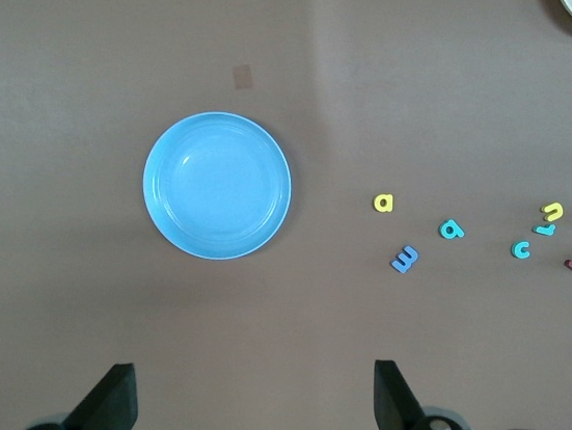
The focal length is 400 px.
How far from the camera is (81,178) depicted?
0.558 metres

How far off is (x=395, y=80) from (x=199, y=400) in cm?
54.9

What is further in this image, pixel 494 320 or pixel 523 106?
pixel 494 320

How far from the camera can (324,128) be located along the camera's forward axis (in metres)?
0.551

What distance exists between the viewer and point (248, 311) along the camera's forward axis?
592mm

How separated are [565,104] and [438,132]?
0.579ft

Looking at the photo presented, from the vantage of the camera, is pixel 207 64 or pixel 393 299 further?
pixel 393 299

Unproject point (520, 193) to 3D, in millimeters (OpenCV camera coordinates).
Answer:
(332, -30, 569)

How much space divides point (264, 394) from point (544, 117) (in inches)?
22.36

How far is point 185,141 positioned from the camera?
0.540m

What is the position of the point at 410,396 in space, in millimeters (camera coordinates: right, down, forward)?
(38, 55, 122)

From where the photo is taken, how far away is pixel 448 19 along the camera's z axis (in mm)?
530

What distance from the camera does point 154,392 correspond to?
0.611 meters

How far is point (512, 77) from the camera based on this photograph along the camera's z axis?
1.783ft

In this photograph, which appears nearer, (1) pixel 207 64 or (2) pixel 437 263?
(1) pixel 207 64

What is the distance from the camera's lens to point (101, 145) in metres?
0.551

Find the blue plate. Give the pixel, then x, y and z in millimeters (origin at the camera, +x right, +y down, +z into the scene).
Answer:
(217,185), at (-95, -41, 557)

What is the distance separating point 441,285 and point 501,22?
0.367 m
